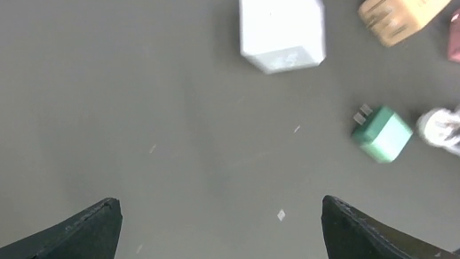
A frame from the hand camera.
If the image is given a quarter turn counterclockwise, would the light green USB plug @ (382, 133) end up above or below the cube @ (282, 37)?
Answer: above
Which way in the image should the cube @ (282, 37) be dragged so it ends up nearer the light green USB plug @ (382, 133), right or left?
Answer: right
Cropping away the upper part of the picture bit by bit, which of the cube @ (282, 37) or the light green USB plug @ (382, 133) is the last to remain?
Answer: the light green USB plug
